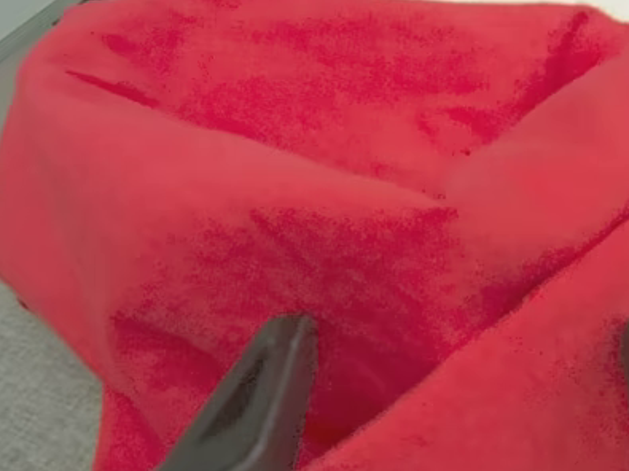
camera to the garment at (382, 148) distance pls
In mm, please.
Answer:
The distance from the camera to the garment at (382, 148) is 154 mm.
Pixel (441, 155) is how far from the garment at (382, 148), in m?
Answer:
From the garment at (382, 148) to pixel (441, 155) it is 0.01 m.
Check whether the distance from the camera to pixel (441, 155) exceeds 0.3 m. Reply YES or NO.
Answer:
NO
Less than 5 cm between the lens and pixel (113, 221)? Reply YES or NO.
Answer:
NO
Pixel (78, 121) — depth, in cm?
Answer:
In camera coordinates, pixel (78, 121) has a depth of 14 cm.
